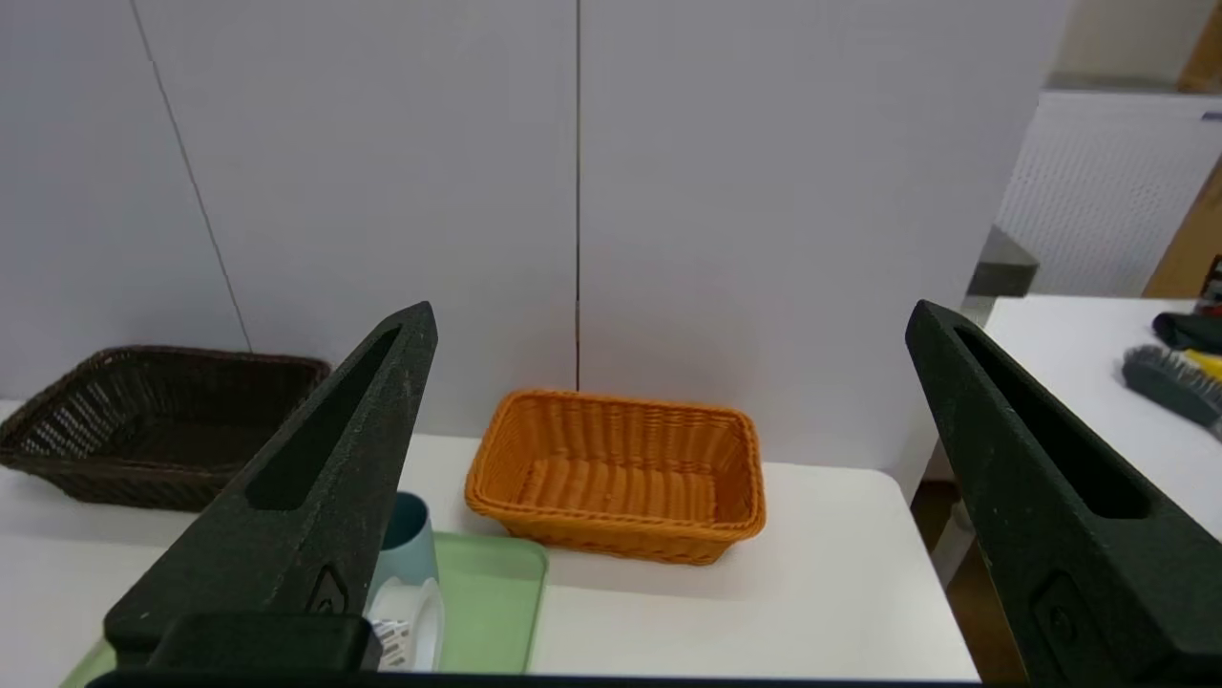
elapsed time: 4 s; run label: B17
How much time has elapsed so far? The elapsed time is 4 s.
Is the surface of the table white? Yes, it's white.
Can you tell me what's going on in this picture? Two dark gripper fingers reach over a white table holding an orange basket, a dark brown basket and a green tray with a blue cup and a white spool-like object, with pale panels behind.
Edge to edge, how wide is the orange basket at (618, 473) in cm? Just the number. 18.0
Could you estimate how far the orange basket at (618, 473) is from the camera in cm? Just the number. 73.8
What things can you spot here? Orange basket, dark brown basket, green tray, blue cup, white spool-like object, gripper fingers, tables, pale panels
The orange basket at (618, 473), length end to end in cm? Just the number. 29.6
